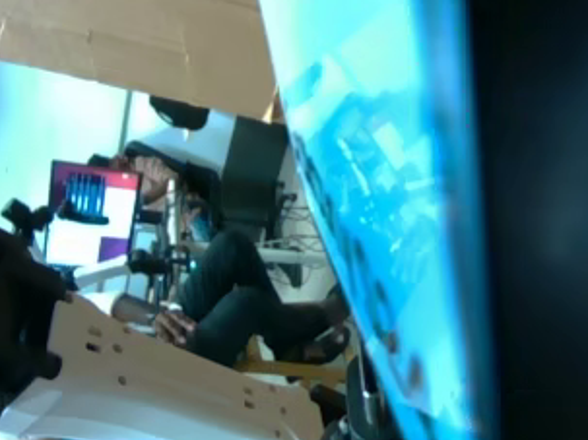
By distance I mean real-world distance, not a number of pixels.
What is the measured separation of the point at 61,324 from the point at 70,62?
0.45 metres

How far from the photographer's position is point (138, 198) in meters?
2.62

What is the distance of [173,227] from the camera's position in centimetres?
252.2

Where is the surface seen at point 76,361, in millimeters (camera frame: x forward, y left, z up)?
(426, 135, -90)

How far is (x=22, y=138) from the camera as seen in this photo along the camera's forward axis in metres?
3.50

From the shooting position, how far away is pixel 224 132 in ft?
11.58

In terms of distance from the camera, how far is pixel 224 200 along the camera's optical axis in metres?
3.36

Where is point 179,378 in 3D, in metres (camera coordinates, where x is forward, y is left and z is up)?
(0.448, 0.076, -0.109)

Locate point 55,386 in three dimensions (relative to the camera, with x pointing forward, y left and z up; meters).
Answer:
(0.418, 0.145, -0.104)

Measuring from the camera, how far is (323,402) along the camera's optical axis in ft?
1.62

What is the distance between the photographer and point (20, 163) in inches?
139.57

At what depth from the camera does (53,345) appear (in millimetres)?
423

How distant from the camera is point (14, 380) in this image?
0.41m
